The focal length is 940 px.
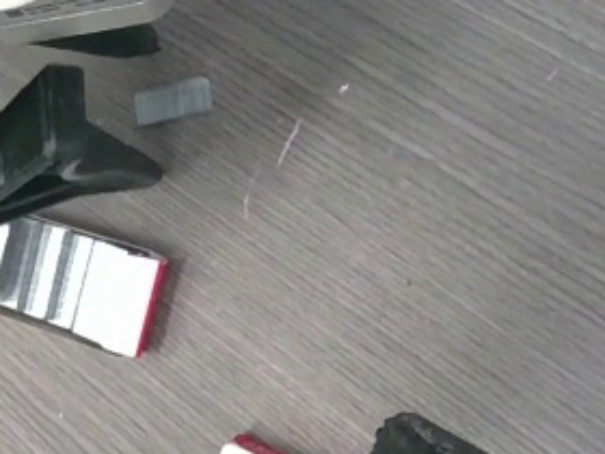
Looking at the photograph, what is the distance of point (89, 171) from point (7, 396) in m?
0.125

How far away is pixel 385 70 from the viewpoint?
0.320m

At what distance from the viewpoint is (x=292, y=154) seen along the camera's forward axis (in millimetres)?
326

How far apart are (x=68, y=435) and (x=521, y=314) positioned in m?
0.167

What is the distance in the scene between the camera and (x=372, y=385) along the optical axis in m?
0.314

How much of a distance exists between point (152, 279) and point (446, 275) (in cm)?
9.7

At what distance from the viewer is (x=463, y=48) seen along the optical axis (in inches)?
12.36

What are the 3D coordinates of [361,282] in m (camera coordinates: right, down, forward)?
(0.018, 0.019, 0.317)

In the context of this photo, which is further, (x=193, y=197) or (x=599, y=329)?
(x=193, y=197)

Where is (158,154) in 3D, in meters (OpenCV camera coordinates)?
(-0.053, -0.026, 0.339)

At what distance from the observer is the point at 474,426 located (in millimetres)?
305

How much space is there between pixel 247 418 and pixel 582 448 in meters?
0.105

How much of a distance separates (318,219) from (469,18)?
0.077 meters

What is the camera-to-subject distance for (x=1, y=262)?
333 millimetres

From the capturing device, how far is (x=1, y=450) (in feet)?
1.146

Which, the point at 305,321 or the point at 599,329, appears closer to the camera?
the point at 599,329

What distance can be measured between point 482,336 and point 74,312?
0.459ft

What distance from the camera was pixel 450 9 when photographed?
1.036ft

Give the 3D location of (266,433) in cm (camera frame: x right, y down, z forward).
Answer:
(-1.3, 7.1, 32.2)

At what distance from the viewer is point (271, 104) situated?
0.329 m
